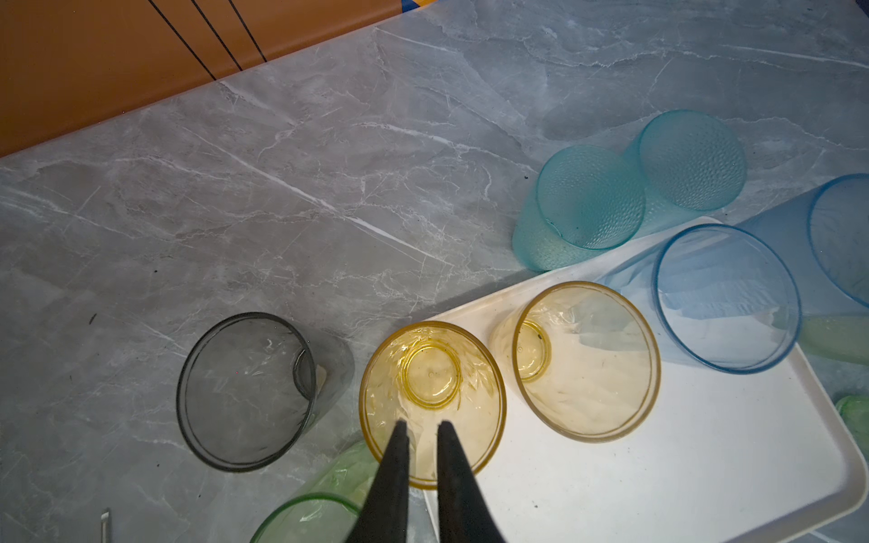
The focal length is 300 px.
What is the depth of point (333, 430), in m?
0.30
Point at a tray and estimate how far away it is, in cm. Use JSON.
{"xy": [740, 464], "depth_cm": 28.3}
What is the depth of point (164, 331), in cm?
32.9
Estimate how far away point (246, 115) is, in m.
0.38
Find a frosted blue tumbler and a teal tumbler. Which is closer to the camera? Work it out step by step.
Frosted blue tumbler: at (710, 257), depth: about 20.5 cm
Teal tumbler: at (686, 153), depth: about 23.2 cm
Compare the depths: 20.5 < 23.2
Answer: frosted blue tumbler
